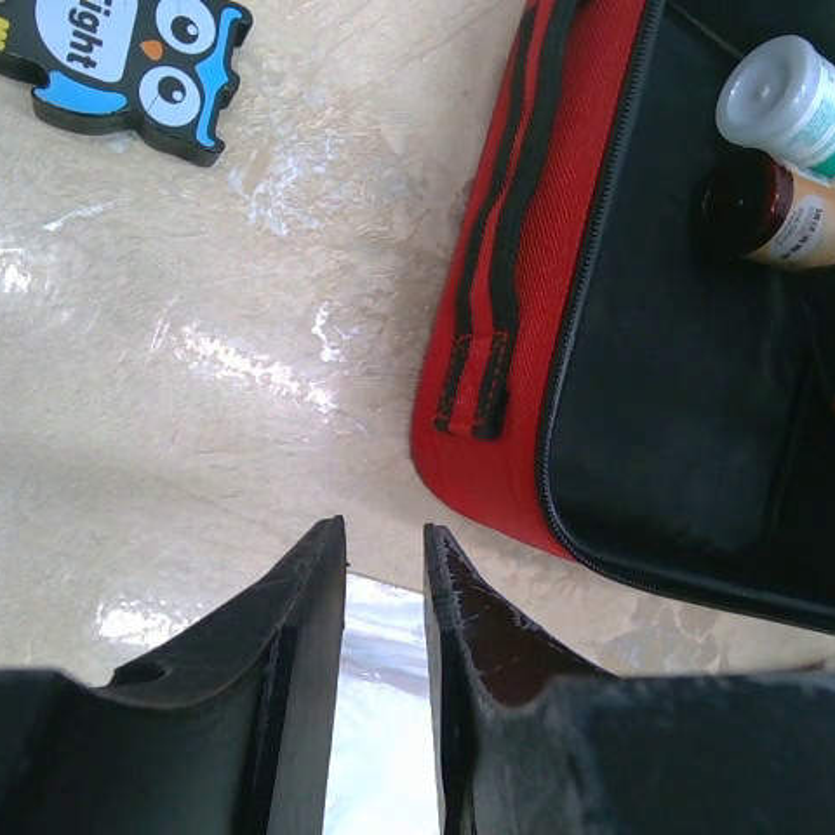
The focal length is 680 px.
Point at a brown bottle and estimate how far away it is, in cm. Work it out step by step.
Pixel: (769, 213)
Endpoints: (787, 269), (804, 171)
Size in the image = sqrt((804 - 787)^2 + (269 - 171)^2) = 99 px
Physical size ≈ 4.1 cm
Depth = focal length * physical size / size in the image = 680 * 4.1 / 99 = 28.2 cm
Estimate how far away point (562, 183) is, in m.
0.21
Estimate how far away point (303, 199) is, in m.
0.24
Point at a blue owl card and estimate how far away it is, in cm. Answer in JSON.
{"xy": [108, 65], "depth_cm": 19.6}
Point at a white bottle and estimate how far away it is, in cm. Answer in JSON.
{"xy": [788, 105], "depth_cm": 28.4}
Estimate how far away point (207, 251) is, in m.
0.23
